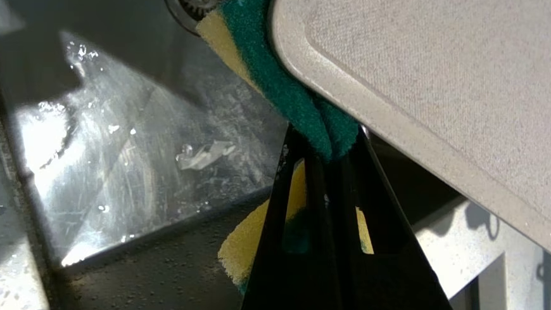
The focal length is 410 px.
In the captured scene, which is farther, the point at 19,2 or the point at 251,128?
the point at 251,128

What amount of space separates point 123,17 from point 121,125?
0.119 m

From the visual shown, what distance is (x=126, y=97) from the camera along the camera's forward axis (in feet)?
1.498

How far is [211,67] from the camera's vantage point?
20.27 inches

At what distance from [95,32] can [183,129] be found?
0.460 feet

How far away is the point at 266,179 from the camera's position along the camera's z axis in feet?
1.844

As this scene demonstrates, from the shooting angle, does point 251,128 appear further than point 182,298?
Yes

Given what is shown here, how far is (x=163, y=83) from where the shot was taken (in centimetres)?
48.1

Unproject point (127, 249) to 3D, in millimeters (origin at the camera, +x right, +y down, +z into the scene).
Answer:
(-161, 102, 455)

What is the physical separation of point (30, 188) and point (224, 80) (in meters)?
0.247

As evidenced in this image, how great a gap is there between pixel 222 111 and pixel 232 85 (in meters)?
0.038

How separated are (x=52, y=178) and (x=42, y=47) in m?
0.129

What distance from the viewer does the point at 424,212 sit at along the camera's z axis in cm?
44.3

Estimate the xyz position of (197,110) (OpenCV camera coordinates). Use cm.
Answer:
(-9.5, -5.5, 50.5)

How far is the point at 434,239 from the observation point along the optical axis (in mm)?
427

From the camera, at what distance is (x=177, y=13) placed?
48.6cm

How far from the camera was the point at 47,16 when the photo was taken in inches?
16.05

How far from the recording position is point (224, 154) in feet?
1.723

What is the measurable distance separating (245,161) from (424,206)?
0.747 ft

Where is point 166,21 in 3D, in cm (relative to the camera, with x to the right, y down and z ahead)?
(-12.7, -15.5, 47.9)
